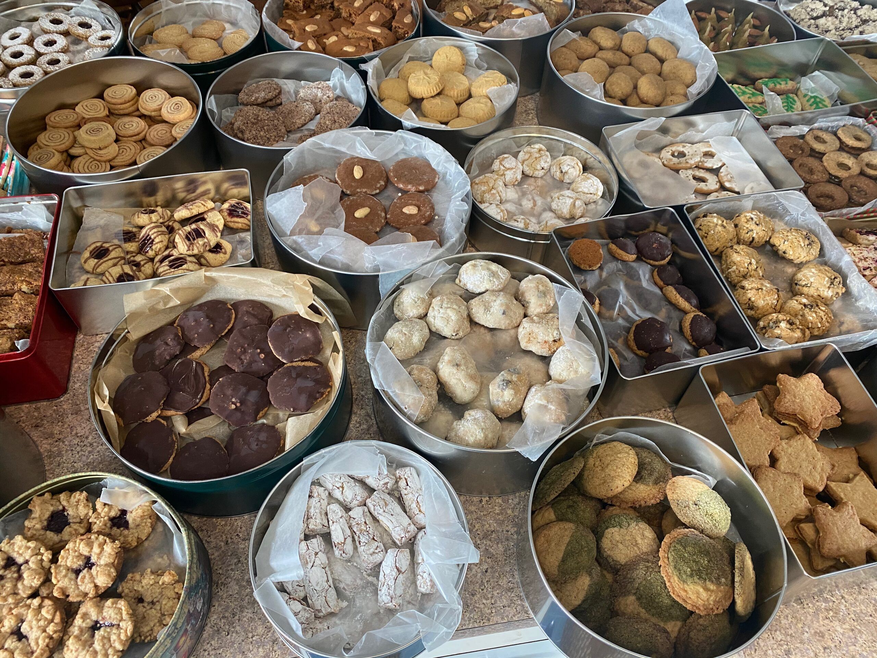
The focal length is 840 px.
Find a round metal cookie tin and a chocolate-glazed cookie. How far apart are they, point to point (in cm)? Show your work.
Round metal cookie tin: at (475, 459), depth ≈ 68.5 cm
Chocolate-glazed cookie: at (299, 385), depth ≈ 72.9 cm
Offset in the image plane ≈ 16.2 cm
Depth offset = 72.9 - 68.5 = 4.4 cm
Distance = sqrt(offset in the image plane^2 + depth offset^2) = sqrt(16.2^2 + 4.4^2) = 16.8 cm
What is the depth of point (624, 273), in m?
0.881
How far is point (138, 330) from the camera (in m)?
0.765
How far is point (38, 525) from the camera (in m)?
0.647
